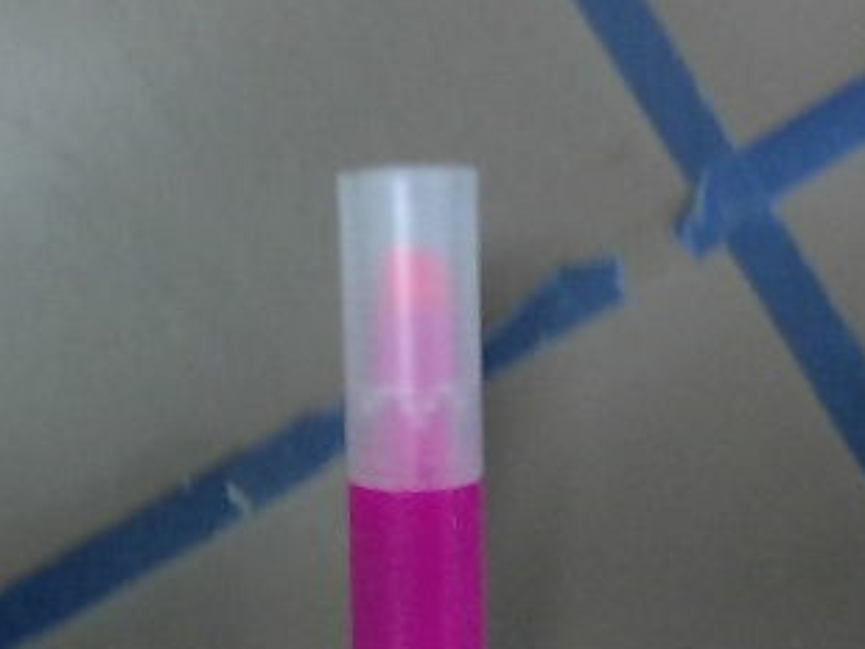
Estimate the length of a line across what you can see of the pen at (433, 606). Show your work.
Physical span ≈ 1.4 cm
Edge pixels: (353, 609), (482, 605)
Span in pixels = √((482 − 353)² + (609 − 605)²) = 129 px
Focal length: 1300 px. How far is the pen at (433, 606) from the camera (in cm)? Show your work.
Depth = focal length × physical span ÷ span in pixels = 1300 × 1.4 ÷ 129 = 14.1 cm
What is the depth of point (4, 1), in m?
0.197
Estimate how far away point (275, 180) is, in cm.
20.1
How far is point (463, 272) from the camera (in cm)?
14.4
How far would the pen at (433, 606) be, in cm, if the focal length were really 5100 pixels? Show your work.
Depth = focal length × physical span ÷ span in pixels = 5100 × 1.4 ÷ 129 = 55.3 cm
